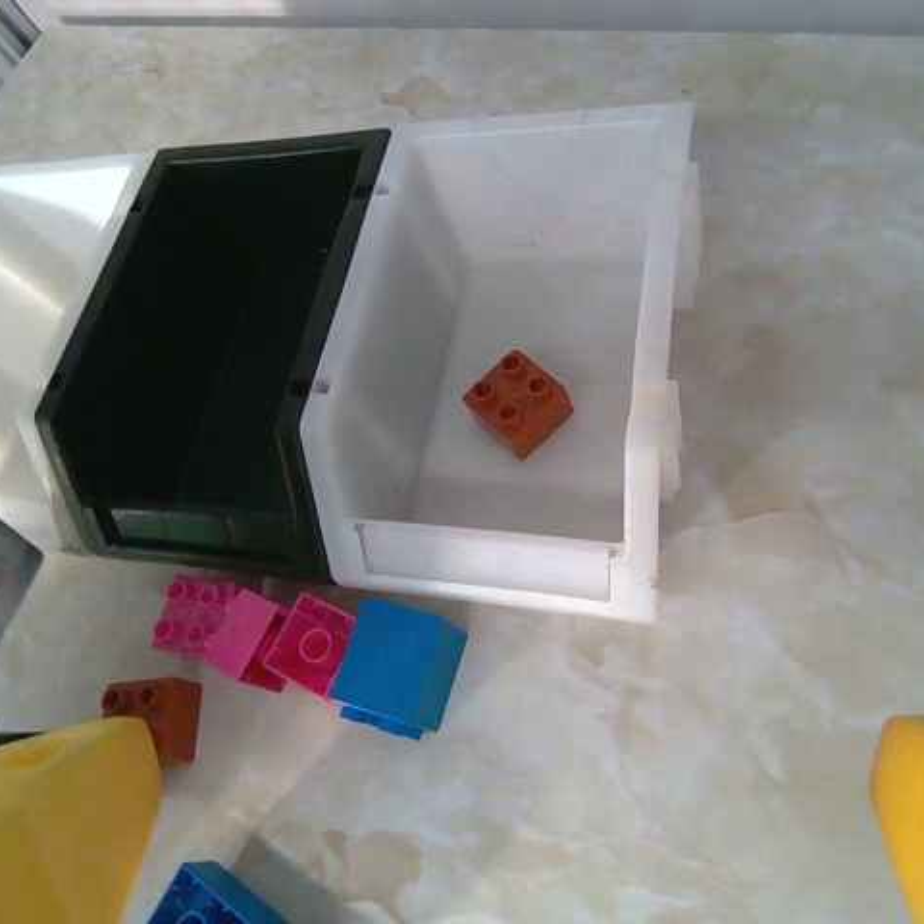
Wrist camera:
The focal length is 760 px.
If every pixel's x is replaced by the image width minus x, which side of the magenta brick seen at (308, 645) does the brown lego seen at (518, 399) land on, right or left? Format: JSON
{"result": "left"}
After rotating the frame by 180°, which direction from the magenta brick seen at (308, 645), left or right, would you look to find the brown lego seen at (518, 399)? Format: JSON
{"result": "left"}
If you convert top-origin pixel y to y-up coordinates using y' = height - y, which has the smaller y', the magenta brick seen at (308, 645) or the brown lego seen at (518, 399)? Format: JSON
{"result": "the magenta brick"}
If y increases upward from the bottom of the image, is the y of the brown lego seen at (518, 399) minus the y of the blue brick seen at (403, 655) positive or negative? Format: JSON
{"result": "positive"}
